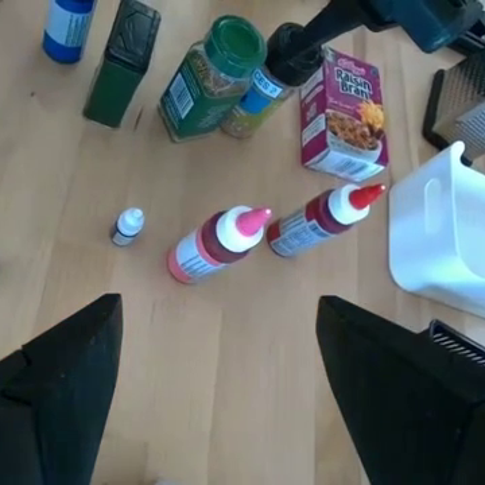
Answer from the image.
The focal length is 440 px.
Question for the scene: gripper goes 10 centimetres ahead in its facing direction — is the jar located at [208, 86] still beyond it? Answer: yep
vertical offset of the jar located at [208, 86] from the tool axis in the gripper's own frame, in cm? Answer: 4.8 up
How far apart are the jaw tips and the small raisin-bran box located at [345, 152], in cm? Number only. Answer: 34.8
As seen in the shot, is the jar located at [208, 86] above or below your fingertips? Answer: above
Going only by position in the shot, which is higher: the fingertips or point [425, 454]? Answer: the fingertips
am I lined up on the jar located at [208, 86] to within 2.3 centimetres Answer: nope
